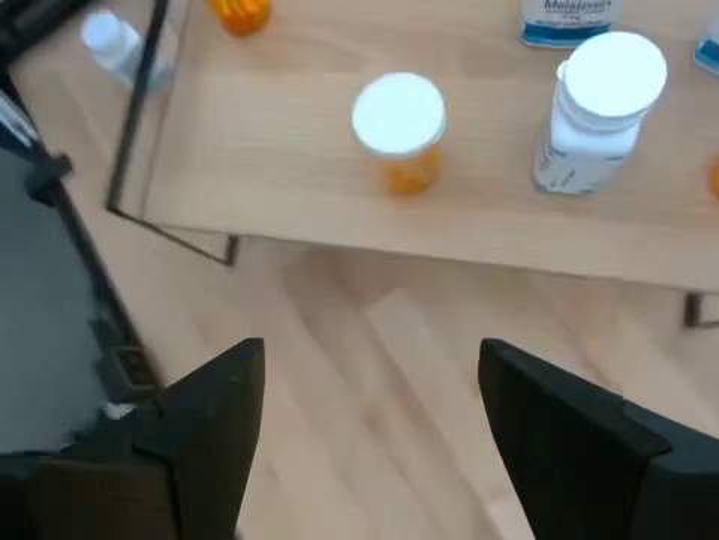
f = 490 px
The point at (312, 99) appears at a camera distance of 32.3cm.
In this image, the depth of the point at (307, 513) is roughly 41.4cm.
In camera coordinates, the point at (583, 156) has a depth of 23.6cm.
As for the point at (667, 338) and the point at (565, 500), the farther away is the point at (667, 338).
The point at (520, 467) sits 9.0cm from the camera.
